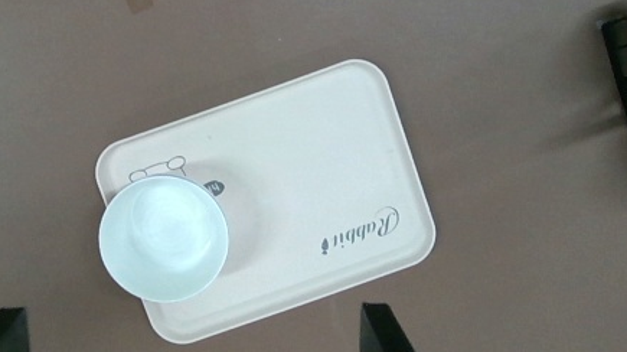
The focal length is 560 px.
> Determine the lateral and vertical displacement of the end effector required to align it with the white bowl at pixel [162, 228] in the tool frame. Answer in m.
left: 0.059m and down: 0.094m
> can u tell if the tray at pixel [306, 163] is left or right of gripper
right
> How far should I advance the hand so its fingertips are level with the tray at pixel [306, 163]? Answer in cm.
39.8cm
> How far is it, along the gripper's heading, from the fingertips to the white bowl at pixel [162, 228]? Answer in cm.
38.0cm
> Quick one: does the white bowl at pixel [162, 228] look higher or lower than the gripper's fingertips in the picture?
higher
